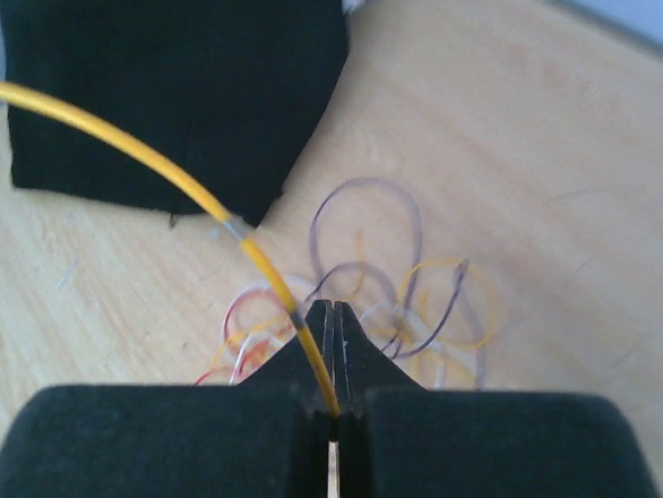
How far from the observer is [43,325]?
0.342 m

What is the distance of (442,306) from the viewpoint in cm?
31.2

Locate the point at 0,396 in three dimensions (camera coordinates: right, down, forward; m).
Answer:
(-0.244, 0.109, 0.321)

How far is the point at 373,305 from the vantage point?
1.046 ft

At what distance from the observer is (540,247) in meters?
0.321

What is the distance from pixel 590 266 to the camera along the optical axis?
31.1cm

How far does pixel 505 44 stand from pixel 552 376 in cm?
30.3

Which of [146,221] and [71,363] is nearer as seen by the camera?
[71,363]

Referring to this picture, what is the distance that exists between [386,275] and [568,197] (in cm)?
15.6

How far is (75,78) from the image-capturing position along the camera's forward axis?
0.344 m

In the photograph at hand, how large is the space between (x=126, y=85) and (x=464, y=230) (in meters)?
0.289

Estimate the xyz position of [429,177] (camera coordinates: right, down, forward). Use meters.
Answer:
(0.077, -0.059, 0.359)

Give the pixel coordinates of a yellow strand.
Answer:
(187,180)

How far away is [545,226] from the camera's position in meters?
0.328

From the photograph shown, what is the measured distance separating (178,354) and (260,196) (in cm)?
13.2

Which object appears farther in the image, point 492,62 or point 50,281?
point 492,62

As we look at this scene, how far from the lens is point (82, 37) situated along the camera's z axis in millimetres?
332

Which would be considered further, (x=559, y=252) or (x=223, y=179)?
(x=223, y=179)
